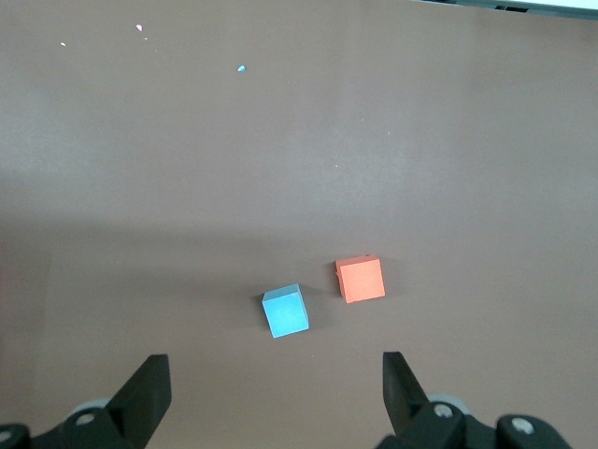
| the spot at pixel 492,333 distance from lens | 62.8 cm |
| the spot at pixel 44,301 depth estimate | 61.0 cm |
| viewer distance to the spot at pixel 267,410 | 63.2 cm |
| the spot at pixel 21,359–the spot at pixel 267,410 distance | 43.2 cm |
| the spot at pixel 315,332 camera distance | 62.3 cm |
